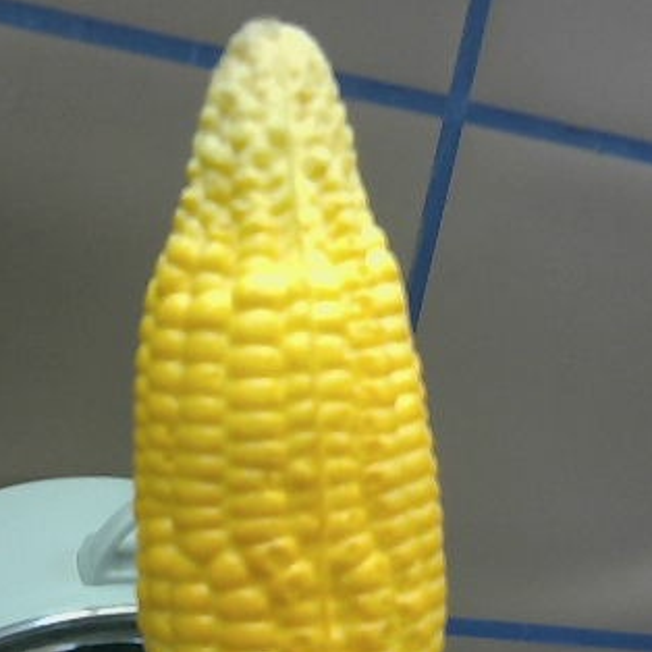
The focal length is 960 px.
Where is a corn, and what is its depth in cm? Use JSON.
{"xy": [291, 603], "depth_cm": 12.6}
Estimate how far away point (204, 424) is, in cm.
12.7
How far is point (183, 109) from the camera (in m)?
0.385
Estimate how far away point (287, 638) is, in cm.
12.7
